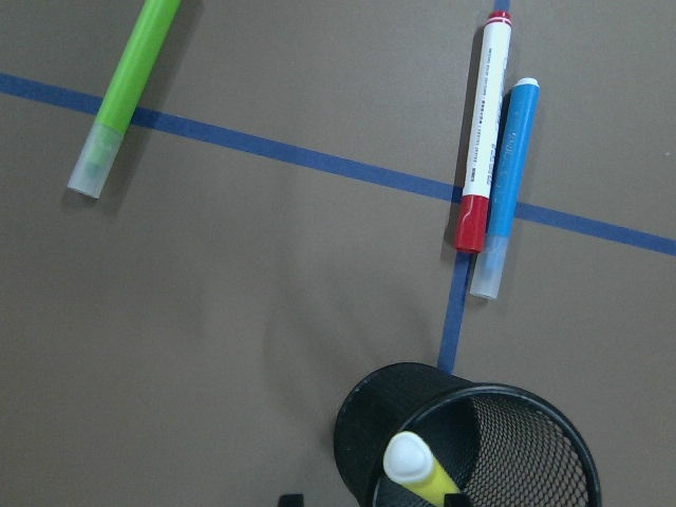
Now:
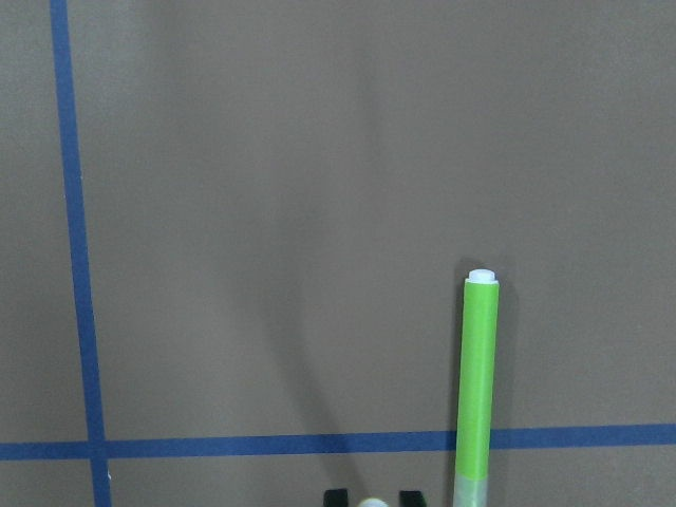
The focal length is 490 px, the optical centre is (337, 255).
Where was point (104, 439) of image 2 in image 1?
out of view
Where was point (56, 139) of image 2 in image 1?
out of view
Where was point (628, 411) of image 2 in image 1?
[266, 126]
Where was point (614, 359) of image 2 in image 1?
[266, 81]
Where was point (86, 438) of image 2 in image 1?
out of view
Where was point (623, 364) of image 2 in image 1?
[272, 88]
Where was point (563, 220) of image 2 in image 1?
out of view
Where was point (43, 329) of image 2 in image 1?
out of view
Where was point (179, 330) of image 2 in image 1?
out of view
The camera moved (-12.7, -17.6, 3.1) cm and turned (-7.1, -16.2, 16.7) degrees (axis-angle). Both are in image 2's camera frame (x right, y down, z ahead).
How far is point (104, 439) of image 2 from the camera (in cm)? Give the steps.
Same point in image 1: out of view, so can't triangulate
Estimated depth ≈ 26.9 cm
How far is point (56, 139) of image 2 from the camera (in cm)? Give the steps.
Same point in image 1: out of view, so can't triangulate
Estimated depth ≈ 26.7 cm
